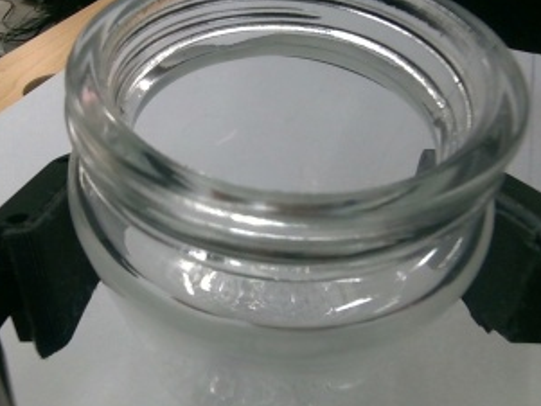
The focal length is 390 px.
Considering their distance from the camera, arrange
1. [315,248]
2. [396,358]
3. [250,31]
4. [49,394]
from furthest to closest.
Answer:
[396,358] > [49,394] > [250,31] > [315,248]

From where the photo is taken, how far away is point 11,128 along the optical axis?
0.284m

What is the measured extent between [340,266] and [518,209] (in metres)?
0.038

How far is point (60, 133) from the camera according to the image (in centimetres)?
28.4

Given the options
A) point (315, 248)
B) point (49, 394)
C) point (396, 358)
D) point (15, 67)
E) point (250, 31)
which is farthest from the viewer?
point (15, 67)

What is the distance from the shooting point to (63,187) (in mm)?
82

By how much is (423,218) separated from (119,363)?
0.169m

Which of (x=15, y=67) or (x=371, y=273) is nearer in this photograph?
(x=371, y=273)

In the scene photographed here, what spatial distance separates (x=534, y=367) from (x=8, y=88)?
45.4 cm

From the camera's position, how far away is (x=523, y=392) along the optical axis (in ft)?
0.644

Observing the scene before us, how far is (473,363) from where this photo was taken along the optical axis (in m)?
0.203

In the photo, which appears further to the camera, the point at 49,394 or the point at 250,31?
the point at 49,394

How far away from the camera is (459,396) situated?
0.192m

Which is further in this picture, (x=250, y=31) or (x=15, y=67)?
(x=15, y=67)

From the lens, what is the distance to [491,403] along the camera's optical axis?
19.1cm

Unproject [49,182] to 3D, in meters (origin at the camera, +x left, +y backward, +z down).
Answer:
(0.049, -0.083, -0.005)

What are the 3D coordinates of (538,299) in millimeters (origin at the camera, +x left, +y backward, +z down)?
(-51, -78, 18)

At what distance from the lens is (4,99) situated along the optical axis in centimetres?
34.3

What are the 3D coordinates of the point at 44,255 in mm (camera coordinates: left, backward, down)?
(43, -71, 10)

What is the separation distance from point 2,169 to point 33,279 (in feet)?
0.779

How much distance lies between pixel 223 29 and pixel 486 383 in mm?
204

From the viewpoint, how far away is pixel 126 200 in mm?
74

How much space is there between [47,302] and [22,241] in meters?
0.014
